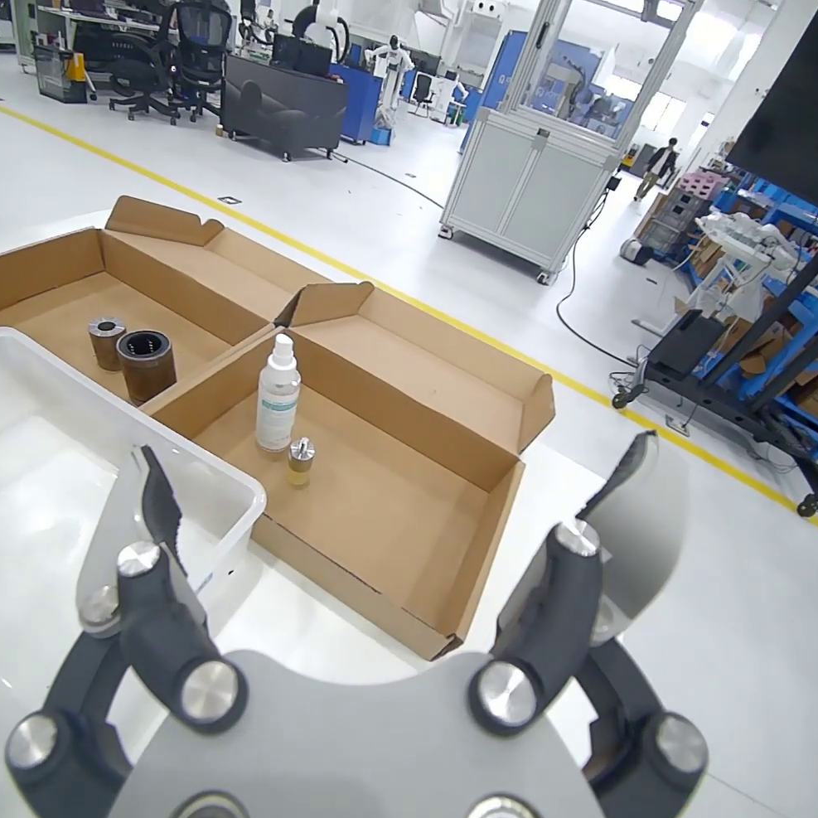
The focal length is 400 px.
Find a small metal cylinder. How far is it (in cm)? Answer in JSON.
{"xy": [102, 340], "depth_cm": 42.8}
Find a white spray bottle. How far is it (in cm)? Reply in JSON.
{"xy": [275, 396], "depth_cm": 37.8}
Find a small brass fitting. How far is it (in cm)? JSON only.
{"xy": [298, 466], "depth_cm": 39.5}
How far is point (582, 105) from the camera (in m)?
2.24
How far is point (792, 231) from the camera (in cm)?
291.2
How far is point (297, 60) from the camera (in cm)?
288.2
